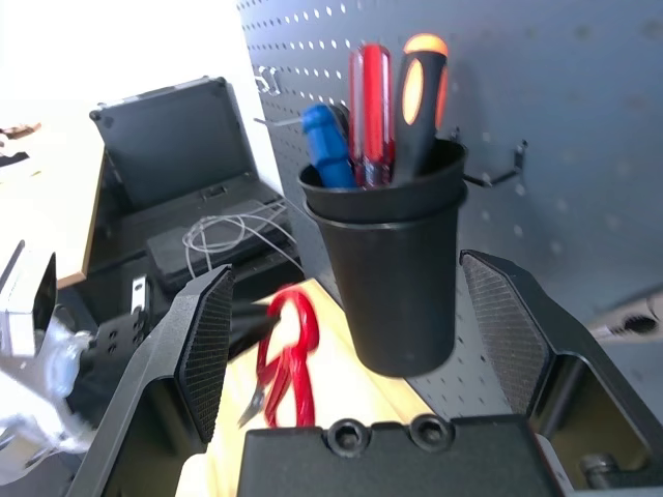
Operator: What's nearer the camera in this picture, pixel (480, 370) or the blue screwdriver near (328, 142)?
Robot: blue screwdriver near (328, 142)
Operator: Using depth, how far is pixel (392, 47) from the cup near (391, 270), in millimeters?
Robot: 177
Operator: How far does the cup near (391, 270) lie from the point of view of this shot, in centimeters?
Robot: 22.3
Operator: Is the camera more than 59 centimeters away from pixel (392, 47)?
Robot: nope
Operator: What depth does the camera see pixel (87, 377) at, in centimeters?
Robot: 23.7
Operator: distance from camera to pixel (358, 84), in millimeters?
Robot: 241
